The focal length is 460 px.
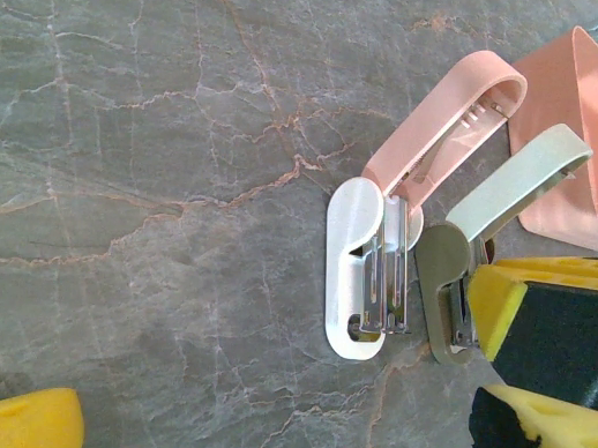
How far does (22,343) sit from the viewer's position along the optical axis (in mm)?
101

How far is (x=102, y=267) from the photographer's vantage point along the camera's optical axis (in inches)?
4.59

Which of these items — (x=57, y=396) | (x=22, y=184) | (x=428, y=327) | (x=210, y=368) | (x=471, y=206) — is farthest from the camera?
(x=428, y=327)

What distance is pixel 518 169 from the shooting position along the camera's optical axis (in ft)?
0.593

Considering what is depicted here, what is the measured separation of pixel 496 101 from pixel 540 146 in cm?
4.0

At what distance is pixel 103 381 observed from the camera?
4.40 inches

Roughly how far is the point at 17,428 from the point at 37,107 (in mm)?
79

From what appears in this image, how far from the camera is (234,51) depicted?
160mm

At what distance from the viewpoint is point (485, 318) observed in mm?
182

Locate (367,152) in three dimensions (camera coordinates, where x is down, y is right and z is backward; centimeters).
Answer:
(-3.1, 3.0, -20.3)

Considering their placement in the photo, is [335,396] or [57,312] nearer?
[57,312]

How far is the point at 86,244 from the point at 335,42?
0.139 meters

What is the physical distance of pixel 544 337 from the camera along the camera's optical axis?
0.157m

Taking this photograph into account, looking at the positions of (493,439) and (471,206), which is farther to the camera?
(471,206)

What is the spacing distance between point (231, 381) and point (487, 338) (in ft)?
0.331

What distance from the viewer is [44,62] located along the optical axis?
115 mm

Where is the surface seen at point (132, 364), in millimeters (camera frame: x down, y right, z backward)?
(38, -45, -118)
